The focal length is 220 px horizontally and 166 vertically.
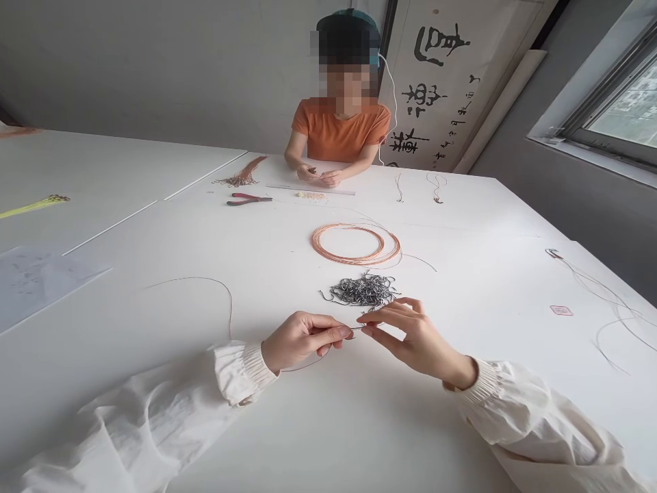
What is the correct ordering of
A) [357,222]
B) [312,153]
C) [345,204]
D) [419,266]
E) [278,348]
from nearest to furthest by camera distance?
[278,348], [419,266], [357,222], [345,204], [312,153]

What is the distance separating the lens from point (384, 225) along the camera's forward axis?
58.9 cm

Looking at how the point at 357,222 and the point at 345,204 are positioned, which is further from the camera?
the point at 345,204

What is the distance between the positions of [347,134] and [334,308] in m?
0.884

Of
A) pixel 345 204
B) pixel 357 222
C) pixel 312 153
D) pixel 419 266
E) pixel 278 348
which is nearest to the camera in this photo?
pixel 278 348

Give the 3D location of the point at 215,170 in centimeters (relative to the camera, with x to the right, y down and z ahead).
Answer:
(-41.5, -37.5, 85.6)

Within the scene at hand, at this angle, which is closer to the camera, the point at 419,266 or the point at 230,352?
the point at 230,352

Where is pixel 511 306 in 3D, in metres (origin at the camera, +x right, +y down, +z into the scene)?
(0.363, 0.157, 0.391)

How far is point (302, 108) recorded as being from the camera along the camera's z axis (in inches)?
32.13

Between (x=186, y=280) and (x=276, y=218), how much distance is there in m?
0.285

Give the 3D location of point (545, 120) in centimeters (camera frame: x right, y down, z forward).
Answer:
(108.2, -83.4, 96.3)

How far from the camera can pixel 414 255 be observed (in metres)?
0.497

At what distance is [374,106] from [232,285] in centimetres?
93.4

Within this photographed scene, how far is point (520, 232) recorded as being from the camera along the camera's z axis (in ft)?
1.993

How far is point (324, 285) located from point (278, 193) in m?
0.470

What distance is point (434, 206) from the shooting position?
70.9 cm

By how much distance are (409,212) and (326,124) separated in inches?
23.21

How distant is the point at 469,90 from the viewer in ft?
3.940

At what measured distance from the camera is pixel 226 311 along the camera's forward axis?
38.4 cm

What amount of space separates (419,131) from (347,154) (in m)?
0.989

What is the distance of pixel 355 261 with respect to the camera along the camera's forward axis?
474 mm

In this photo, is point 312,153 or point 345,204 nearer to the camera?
point 345,204

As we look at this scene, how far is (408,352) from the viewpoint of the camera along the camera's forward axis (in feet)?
0.796
